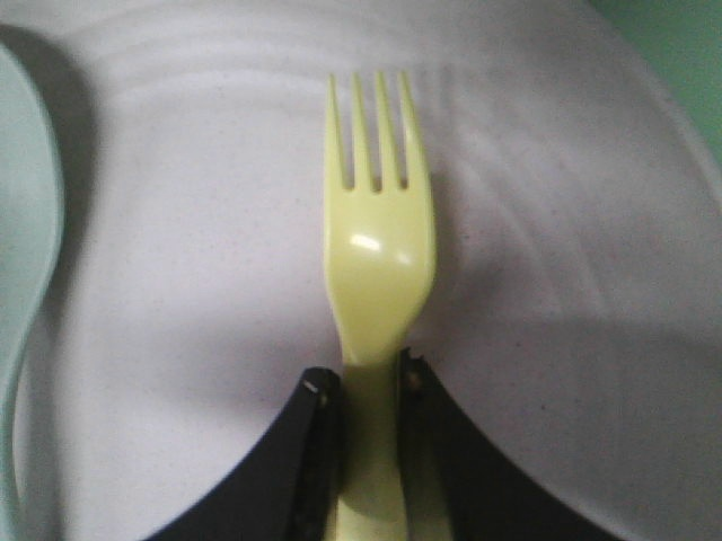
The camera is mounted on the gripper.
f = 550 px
depth of point (441, 499)
A rough figure will do.
=> about 7 cm
Point (359, 387) closer than 20 cm to the lens? (yes/no)
=> yes
Tell me if point (220, 353) is nearer to the camera than 10 cm. (yes/no)
=> no
From this vantage point, how far off is point (538, 207)? A rough figure will do.
=> about 13 cm
Point (390, 195) — depth? A rough figure will do.
=> about 12 cm
From the camera, how far is point (354, 425)? A rough figure will do.
=> about 11 cm
